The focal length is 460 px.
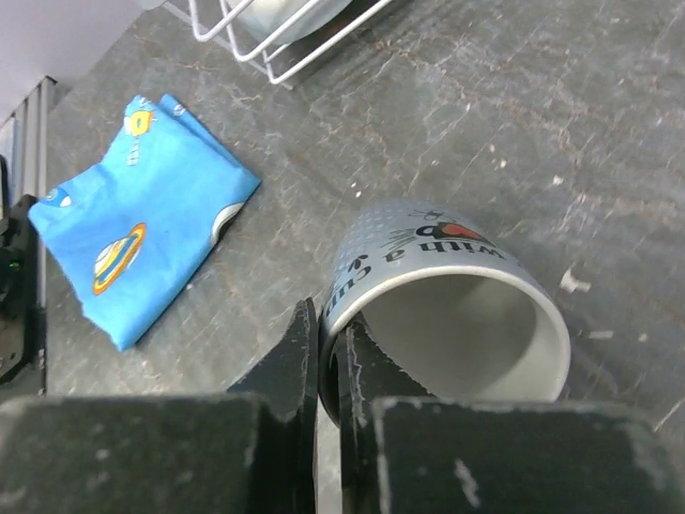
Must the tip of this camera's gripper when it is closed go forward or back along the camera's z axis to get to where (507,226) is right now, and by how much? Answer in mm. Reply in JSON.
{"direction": "forward", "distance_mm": 56}

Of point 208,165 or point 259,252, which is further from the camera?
point 208,165

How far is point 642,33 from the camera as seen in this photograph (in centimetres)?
20.3

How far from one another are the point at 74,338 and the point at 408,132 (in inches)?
11.72

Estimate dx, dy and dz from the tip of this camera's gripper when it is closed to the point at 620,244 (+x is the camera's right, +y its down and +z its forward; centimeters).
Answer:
(11.1, -2.2, 3.0)

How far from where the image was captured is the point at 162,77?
1.394 ft

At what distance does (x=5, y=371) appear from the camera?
0.373 m

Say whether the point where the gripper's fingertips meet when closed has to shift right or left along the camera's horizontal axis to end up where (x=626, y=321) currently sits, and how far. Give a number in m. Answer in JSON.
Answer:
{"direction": "right", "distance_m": 0.108}

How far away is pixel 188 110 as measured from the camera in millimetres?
380

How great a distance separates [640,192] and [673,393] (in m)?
0.076

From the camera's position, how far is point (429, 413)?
0.033 meters

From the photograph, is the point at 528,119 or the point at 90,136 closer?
the point at 528,119

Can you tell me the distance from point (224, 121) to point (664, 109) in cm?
27.6

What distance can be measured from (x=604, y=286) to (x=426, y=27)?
0.181m

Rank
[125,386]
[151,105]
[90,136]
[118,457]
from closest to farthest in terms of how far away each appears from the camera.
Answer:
[118,457]
[125,386]
[151,105]
[90,136]

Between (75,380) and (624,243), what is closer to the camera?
(624,243)

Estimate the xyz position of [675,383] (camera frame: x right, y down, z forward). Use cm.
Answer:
(11.3, 4.3, 15.7)

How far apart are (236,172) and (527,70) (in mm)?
176

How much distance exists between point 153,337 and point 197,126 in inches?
6.40

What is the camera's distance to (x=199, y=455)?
31mm

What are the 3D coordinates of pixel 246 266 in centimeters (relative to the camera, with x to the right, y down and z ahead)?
(-5.9, 0.6, 28.4)

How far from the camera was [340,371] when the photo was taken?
90 mm

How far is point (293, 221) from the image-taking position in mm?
275

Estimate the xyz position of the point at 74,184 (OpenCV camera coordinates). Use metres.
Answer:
(-0.227, -0.061, 0.386)

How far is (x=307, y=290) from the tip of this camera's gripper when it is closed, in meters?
0.104

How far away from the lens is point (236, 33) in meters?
0.269

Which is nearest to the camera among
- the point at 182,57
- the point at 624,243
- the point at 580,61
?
the point at 624,243
